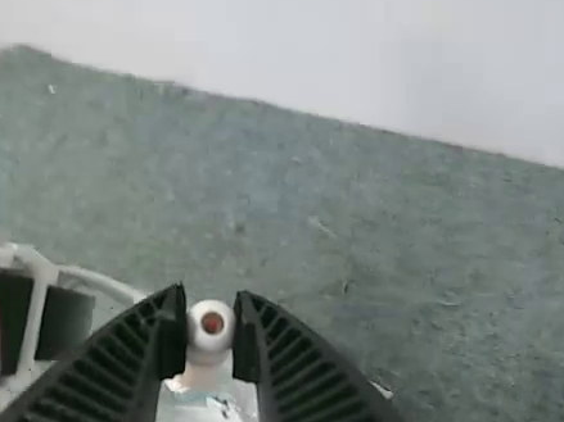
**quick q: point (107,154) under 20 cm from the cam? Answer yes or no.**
no

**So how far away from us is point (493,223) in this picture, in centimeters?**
47.2 cm

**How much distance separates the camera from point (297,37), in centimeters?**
51.3 cm

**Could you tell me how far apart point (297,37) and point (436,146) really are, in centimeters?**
15.9 cm

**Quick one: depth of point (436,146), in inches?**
20.9 in

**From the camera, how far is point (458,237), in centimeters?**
46.8 cm

